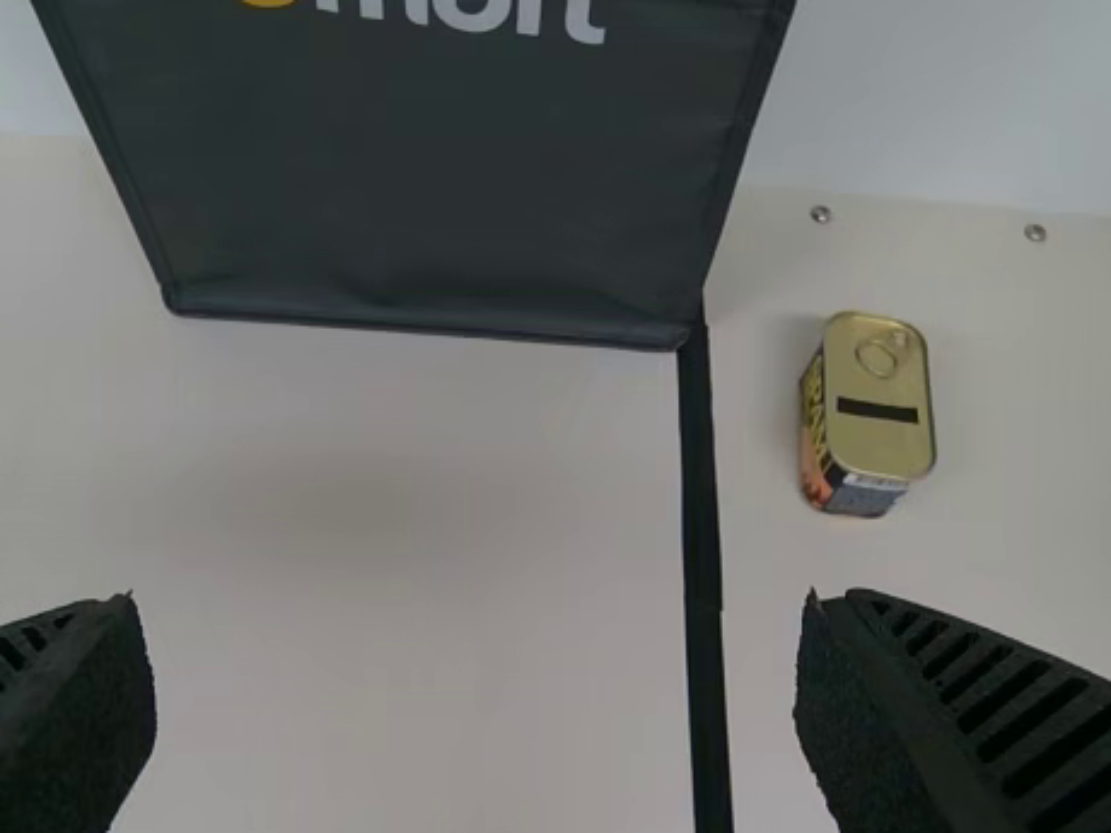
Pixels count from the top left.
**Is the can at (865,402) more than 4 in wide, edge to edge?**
No.

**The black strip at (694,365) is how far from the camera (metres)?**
0.540 m.

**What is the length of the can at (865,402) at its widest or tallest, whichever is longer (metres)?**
0.108 m.

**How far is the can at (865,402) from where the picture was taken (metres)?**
0.481 m.

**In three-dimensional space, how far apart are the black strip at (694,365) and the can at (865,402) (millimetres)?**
103 mm.

